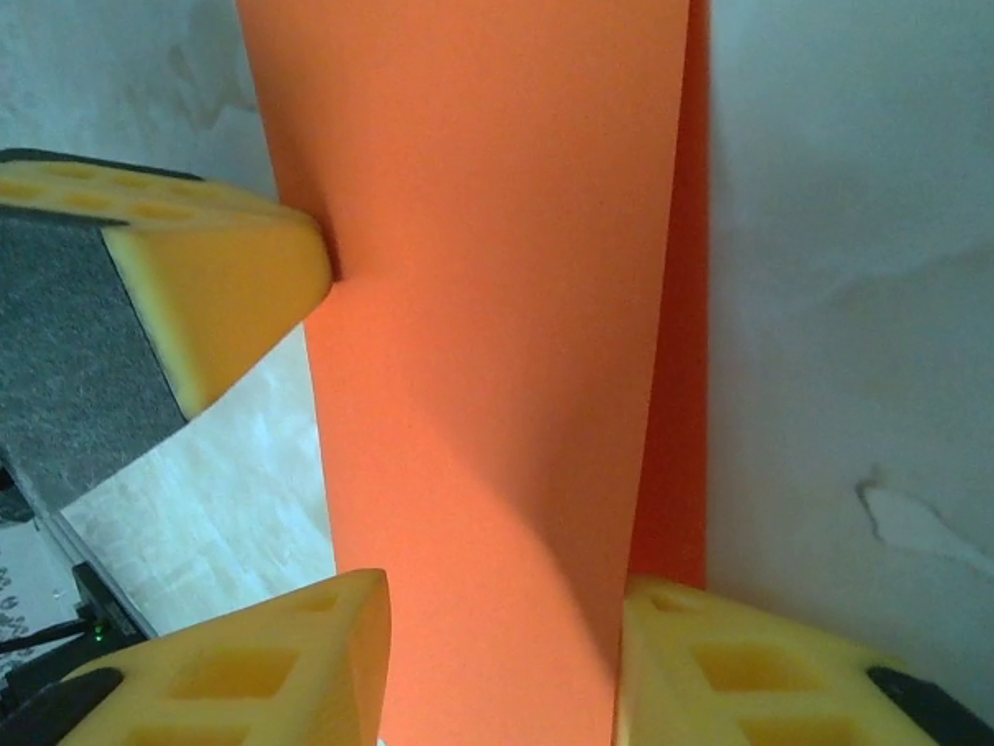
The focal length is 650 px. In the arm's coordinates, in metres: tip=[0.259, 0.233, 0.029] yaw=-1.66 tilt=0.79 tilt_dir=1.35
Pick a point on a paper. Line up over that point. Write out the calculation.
Paper: pixel (476, 203)
Going straight down, the gripper lands at: (569, 550)
Offset right in the picture: about -0.022 m
Offset up in the picture: about 0.053 m
Picture right, in the arm's axes = (cos(yaw), sin(yaw)) = (cos(-1.66), sin(-1.66)) = (-0.089, -0.996)
Picture up, in the arm's axes = (-sin(yaw), cos(yaw)) = (0.996, -0.089)
Move = offset right * picture right + offset up * picture up = -0.022 * (-0.089, -0.996) + 0.053 * (0.996, -0.089) = (0.055, 0.017) m
Goal = tip + move = (0.259, 0.233) + (0.055, 0.017) = (0.314, 0.250) m
Distance to move = sqrt(0.055^2 + 0.017^2) = 0.058 m
Lined up before the move (within 0.02 m)? 0.058 >= 0.02, so no
